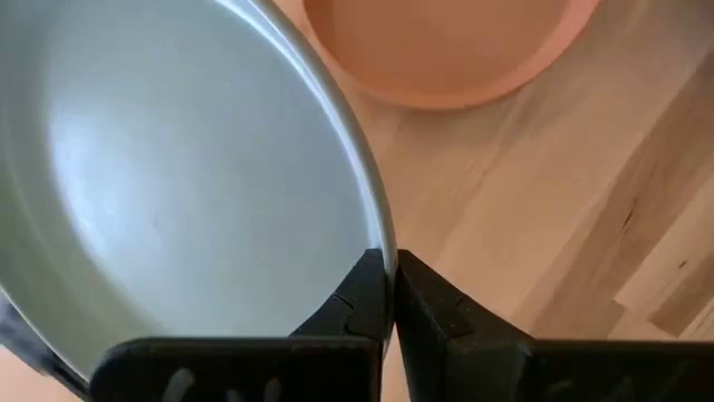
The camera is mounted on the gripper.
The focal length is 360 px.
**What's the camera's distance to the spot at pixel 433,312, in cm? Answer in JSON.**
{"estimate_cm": 6.8}

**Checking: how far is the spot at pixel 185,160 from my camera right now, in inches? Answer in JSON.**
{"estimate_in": 5.1}

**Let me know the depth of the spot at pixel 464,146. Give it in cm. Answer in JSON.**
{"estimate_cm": 24.1}

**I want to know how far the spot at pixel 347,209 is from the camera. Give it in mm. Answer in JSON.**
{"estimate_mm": 105}

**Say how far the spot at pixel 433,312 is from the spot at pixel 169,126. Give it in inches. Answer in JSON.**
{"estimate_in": 4.4}

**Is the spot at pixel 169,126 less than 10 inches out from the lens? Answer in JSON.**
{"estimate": true}

